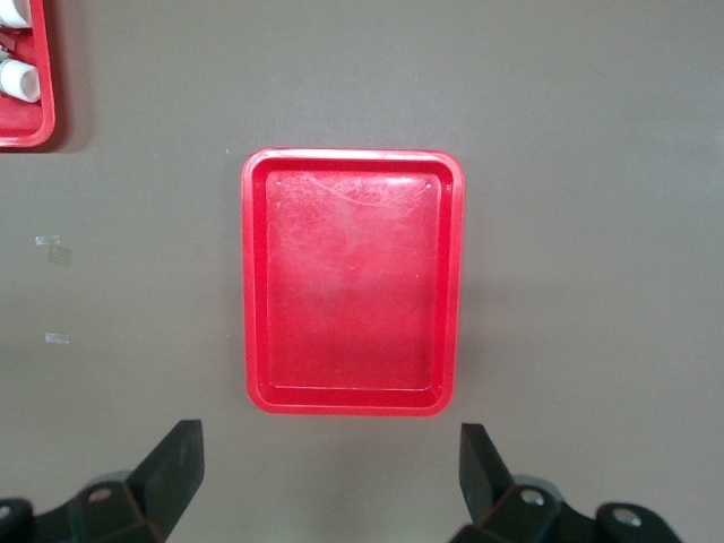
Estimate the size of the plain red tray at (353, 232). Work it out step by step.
Physical size ≈ 33.3 cm
Opposite edges: (349, 413), (352, 151)
Apparent size = sqrt((352 - 349)^2 + (413 - 151)^2) = 262 px
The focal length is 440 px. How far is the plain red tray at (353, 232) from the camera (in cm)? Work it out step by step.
Depth = focal length * physical size / apparent size = 440 * 33.3 / 262 = 55.9 cm
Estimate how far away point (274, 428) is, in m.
0.60
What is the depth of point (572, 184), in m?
0.55
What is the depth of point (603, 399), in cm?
58.8
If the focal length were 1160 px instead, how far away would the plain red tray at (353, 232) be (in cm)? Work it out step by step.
Depth = focal length * physical size / apparent size = 1160 * 33.3 / 262 = 147.4 cm
